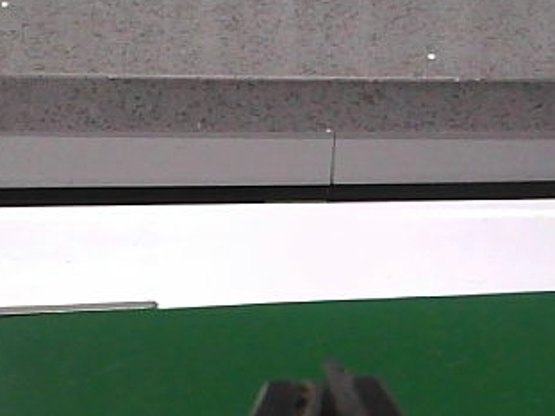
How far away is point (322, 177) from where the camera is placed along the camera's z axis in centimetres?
60.7

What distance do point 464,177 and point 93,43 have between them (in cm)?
26.9

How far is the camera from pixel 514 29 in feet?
2.051

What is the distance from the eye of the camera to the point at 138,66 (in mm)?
560

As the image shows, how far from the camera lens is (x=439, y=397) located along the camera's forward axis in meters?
0.365

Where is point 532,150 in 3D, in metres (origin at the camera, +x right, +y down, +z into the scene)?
(0.177, -0.040, 0.601)

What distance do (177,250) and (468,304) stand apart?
0.707 feet

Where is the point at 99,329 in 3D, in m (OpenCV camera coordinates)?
(-0.080, 0.055, 0.397)

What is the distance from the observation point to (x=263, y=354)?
1.267 feet

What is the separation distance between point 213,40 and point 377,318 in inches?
10.61

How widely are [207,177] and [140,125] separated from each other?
60 mm

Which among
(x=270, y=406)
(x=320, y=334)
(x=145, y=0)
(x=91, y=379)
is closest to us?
(x=270, y=406)

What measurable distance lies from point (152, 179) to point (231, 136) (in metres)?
0.064

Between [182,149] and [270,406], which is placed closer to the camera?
[270,406]

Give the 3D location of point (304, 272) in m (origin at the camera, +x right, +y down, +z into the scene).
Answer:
(0.017, 0.040, 0.545)

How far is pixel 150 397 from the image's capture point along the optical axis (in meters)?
0.364

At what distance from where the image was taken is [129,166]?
1.952ft

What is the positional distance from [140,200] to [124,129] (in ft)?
0.192

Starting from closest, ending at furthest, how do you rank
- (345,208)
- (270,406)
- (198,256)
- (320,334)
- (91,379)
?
1. (270,406)
2. (91,379)
3. (320,334)
4. (198,256)
5. (345,208)

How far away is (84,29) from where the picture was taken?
0.607 metres

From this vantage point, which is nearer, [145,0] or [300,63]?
[300,63]

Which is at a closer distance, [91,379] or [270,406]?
[270,406]

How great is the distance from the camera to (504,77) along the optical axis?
22.06 inches
